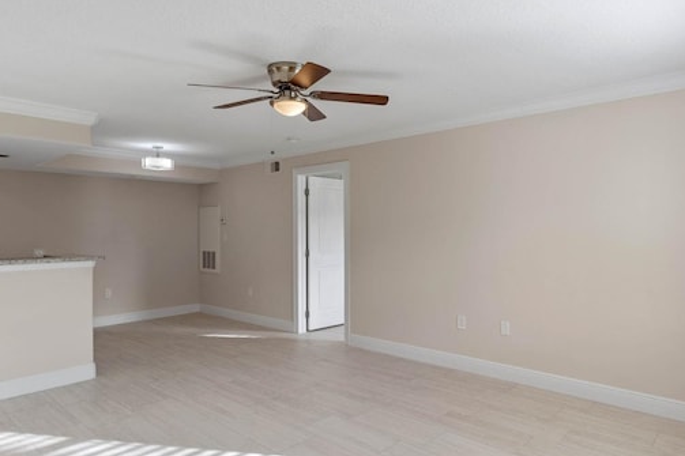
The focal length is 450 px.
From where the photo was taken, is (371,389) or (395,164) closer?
(371,389)

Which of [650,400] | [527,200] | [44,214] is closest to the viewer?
[650,400]

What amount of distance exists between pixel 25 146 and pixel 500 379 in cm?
485

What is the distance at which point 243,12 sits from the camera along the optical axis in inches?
91.0

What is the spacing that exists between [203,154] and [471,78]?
436cm

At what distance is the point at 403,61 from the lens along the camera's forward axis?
9.65 feet

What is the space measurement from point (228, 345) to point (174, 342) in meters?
0.72

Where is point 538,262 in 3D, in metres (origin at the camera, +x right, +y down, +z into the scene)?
(1.69, 0.29, 3.79)

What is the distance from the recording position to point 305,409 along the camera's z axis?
3482mm

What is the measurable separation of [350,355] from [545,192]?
8.64 ft

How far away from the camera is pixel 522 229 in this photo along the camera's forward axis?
389 centimetres

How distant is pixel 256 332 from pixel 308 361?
1.57 meters

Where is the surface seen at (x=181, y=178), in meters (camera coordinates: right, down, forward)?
(-2.41, -0.74, 7.03)

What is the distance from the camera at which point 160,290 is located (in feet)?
24.1

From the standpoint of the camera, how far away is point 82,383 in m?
4.24

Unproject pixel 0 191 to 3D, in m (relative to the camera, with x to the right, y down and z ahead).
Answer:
(-4.23, -0.45, 5.92)

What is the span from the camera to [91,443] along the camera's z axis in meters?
3.01

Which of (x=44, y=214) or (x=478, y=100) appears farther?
(x=44, y=214)

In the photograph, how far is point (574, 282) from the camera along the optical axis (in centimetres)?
358

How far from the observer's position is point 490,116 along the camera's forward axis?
13.4ft

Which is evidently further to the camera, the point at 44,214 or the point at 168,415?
the point at 44,214

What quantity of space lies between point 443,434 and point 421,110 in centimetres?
270

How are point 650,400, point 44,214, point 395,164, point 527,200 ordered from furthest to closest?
point 44,214 > point 395,164 > point 527,200 > point 650,400
